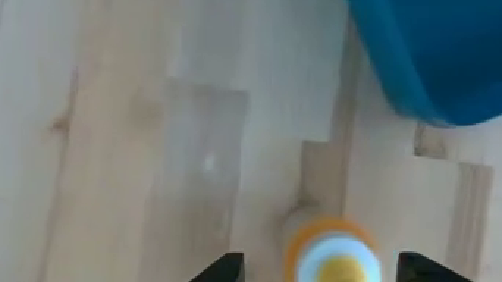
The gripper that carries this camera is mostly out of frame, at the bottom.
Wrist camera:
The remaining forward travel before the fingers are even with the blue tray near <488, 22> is 16.4 cm.
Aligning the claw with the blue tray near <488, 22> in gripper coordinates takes 9.3 cm right and 5.4 cm up.
